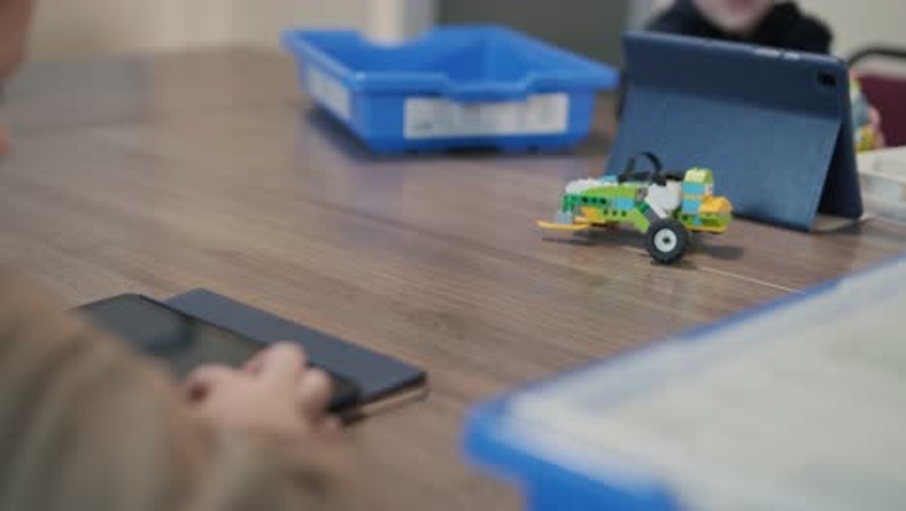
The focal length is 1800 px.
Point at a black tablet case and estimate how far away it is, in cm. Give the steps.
Location: (314, 343)
Edge pixels: (173, 297), (415, 386)
Size in pixels = √((415 - 173)² + (386 - 297)²) = 258 px
Physical size ≈ 17.9 cm
Distance from the camera = focal length × physical size / size in pixels = 1800 × 17.9 / 258 = 124.9 cm
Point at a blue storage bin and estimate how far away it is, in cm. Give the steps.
Location: (450, 88)
Edge pixels: (302, 76), (612, 88)
Size in pixels = √((612 - 302)² + (88 - 76)²) = 310 px
Physical size ≈ 33.1 cm
Distance from the camera = focal length × physical size / size in pixels = 1800 × 33.1 / 310 = 192.2 cm
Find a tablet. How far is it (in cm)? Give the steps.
Location: (744, 124)
Edge pixels: (626, 70), (856, 175)
Size in pixels = √((856 - 626)² + (175 - 70)²) = 253 px
Physical size ≈ 23.1 cm
Distance from the camera = focal length × physical size / size in pixels = 1800 × 23.1 / 253 = 164.3 cm
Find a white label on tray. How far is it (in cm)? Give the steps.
Location: (486, 117)
Edge pixels: (405, 120), (568, 115)
Size in pixels = √((568 - 405)² + (120 - 115)²) = 163 px
Physical size ≈ 17.2 cm
Distance from the camera = focal length × physical size / size in pixels = 1800 × 17.2 / 163 = 189.9 cm
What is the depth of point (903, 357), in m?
1.107
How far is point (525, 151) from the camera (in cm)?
193.3
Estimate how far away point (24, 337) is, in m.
0.987
